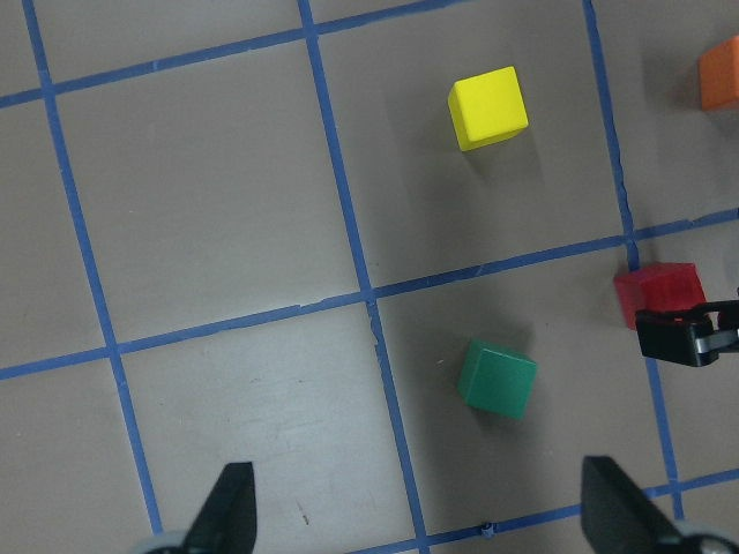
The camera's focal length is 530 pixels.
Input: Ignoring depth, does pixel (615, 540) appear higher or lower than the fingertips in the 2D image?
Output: lower
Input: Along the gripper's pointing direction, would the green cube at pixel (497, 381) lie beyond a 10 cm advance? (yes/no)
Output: yes
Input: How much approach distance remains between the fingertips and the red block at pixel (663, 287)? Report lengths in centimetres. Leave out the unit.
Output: 27.9
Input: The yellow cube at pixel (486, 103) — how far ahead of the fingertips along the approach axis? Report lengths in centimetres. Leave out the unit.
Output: 28.5
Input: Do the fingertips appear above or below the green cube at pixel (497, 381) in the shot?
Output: below
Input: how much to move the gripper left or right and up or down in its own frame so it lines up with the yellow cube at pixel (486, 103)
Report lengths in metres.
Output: 0.079 to the right, then 0.169 up
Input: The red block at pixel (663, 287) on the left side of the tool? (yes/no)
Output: no
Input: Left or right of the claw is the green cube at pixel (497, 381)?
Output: right
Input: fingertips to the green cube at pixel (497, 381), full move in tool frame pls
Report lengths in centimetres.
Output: 9.0 to the right, then 5.7 down, then 27.6 forward
